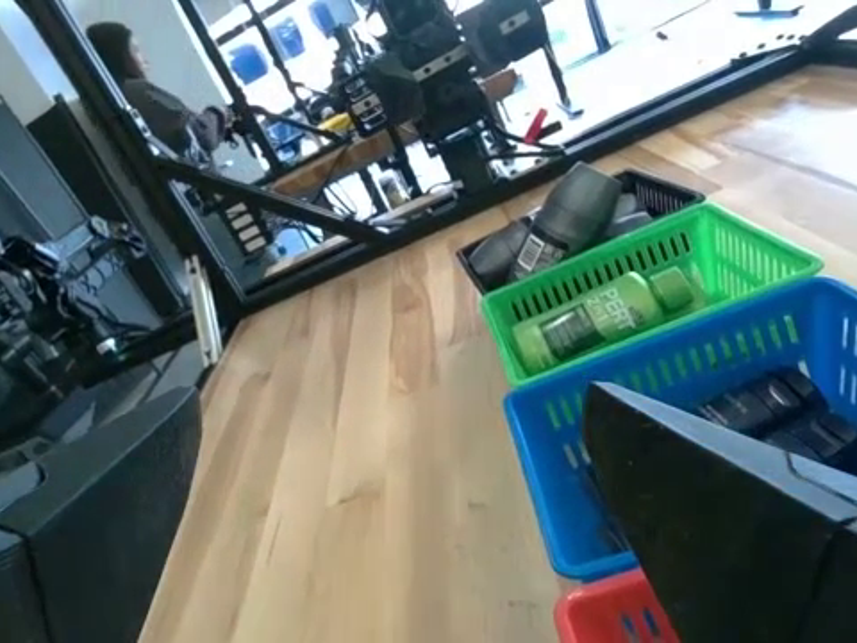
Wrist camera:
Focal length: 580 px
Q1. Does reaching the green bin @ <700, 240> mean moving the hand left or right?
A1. Right.

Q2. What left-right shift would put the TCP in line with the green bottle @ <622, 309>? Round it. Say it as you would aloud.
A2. Right fourteen centimetres.

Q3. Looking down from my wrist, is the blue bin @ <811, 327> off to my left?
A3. No.

